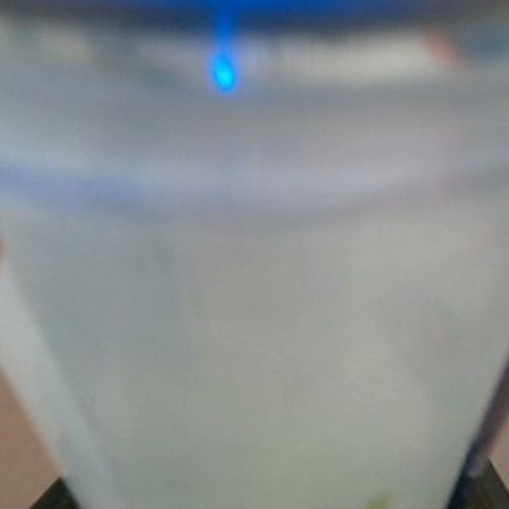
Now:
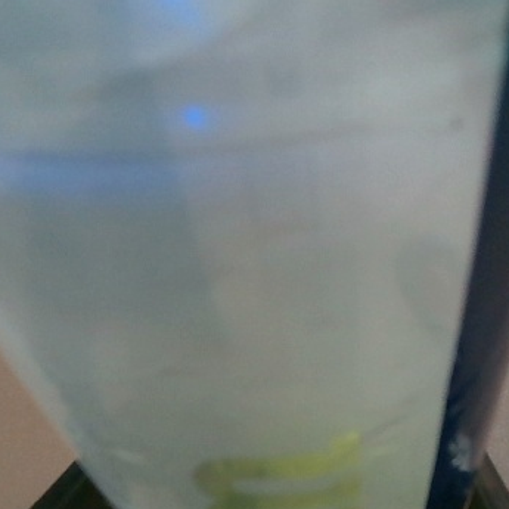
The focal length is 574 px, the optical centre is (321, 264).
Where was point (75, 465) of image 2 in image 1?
on the gripper
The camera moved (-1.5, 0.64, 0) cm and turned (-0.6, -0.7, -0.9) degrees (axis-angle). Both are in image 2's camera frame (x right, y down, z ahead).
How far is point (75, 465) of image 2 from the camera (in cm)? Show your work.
In image 1: it moves with the camera, so can't triangulate
Estimated depth ≈ 14.1 cm
